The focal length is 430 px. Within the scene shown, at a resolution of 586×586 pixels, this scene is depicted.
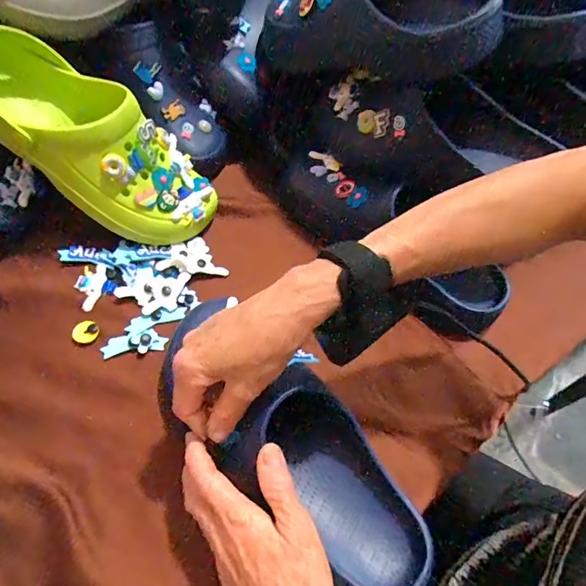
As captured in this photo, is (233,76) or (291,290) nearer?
(291,290)

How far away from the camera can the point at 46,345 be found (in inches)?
17.24

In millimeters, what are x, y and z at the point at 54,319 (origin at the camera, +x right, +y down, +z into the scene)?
(-250, 28, 453)

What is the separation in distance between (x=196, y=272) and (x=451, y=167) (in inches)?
11.67

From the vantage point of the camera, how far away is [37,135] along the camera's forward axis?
0.413 meters

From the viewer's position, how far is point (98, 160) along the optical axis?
1.428 feet

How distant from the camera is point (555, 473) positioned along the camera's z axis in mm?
1024

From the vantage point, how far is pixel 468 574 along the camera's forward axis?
365 mm

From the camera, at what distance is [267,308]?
0.920 ft

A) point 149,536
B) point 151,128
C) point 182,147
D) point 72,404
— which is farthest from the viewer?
point 182,147

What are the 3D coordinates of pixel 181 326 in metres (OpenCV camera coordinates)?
(-0.120, 0.036, 0.463)

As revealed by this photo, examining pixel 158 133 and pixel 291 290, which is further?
pixel 158 133

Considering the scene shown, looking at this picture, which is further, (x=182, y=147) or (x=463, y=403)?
(x=182, y=147)

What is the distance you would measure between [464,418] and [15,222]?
51.9 cm

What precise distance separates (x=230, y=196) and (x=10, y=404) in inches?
13.27

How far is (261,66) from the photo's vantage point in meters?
0.549

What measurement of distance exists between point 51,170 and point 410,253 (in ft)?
1.212

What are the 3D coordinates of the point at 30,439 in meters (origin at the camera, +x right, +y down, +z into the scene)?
(-0.236, 0.132, 0.387)

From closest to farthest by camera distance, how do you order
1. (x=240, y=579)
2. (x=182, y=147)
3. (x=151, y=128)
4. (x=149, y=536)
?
(x=240, y=579)
(x=149, y=536)
(x=151, y=128)
(x=182, y=147)

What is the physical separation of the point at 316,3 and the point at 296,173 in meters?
0.179

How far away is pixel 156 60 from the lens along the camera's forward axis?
519 millimetres

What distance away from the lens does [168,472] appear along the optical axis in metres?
0.378

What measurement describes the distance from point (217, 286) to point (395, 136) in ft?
0.824
